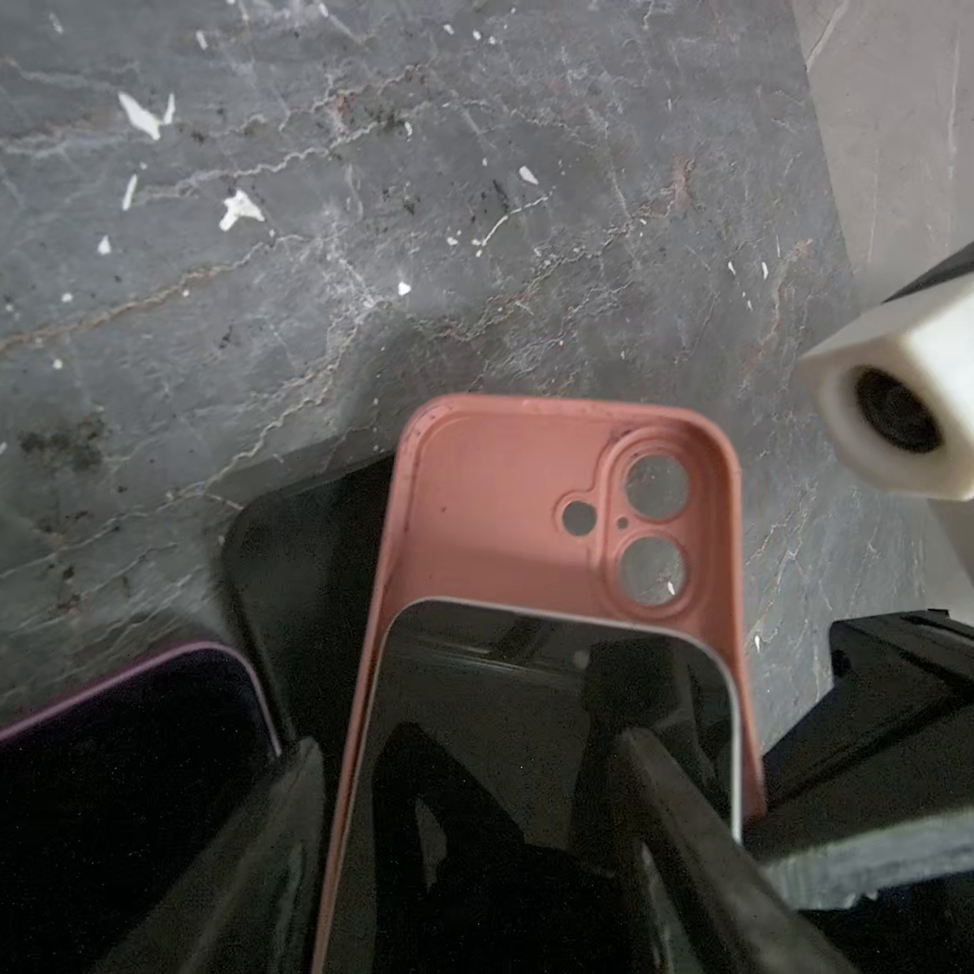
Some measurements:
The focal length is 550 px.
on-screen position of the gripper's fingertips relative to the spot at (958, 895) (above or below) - above
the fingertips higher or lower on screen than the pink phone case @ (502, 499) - lower
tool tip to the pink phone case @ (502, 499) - 51mm
